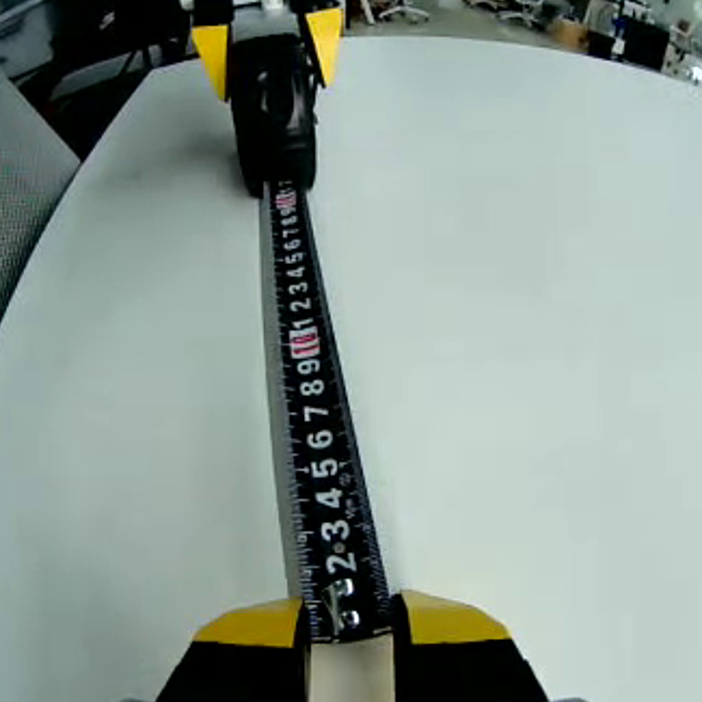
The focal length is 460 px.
the tape measure at pixel <329, 523>, width
Tell me briefly.
Answer: 2.6 cm or so.
Tell me the distance from the viewpoint to the tape measure at pixel <329, 523>. Tell me briefly.
Answer: Looks like 12.6 cm.
